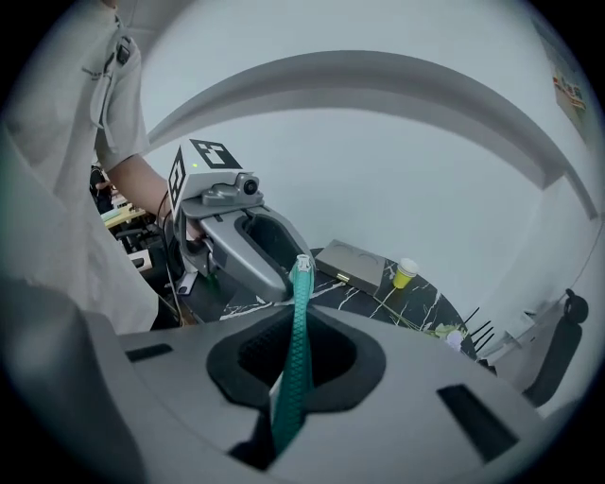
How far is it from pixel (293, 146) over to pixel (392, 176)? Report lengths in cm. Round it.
44
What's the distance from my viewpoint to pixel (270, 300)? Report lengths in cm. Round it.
10
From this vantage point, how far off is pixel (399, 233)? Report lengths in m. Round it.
0.56
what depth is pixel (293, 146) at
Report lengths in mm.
584
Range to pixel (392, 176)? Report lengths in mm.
479
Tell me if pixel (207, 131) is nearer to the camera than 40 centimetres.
no
